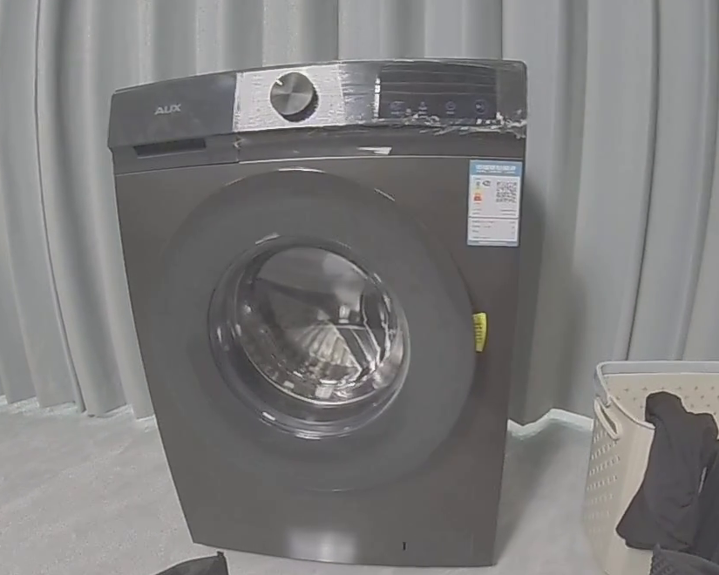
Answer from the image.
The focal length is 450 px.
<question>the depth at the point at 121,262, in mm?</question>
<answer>approx. 1252mm</answer>
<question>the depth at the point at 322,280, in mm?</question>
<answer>approx. 673mm</answer>
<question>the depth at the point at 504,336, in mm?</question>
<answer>approx. 600mm</answer>
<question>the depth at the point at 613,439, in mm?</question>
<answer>approx. 648mm</answer>
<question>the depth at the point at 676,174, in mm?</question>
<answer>approx. 992mm</answer>
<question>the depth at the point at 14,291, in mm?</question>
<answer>approx. 1297mm</answer>
